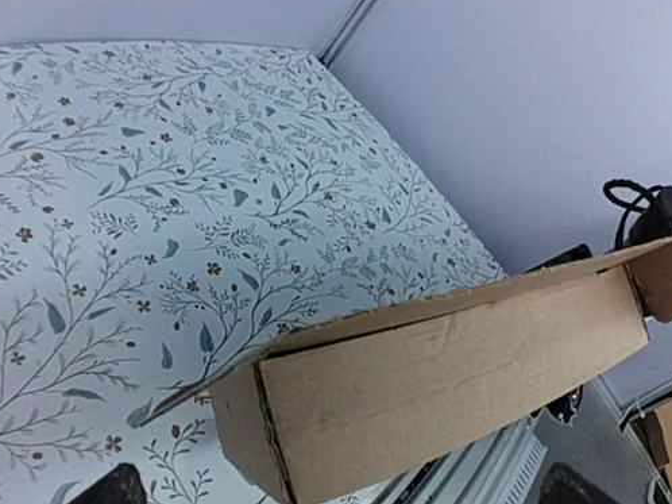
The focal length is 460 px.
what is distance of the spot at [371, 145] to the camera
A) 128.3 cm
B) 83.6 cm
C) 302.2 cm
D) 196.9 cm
B
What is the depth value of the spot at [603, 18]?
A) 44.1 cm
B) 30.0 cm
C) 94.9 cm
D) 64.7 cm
D
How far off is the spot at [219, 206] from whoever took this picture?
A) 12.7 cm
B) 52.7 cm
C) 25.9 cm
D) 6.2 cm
B
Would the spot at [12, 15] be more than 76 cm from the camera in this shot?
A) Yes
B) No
B
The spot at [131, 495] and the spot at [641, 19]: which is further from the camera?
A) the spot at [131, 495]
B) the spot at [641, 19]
B
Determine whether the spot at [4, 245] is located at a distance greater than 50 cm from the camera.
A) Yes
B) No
B
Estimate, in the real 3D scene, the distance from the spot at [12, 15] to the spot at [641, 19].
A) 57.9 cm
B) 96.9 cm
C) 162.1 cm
B
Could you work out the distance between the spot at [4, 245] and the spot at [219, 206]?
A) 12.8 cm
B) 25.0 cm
B
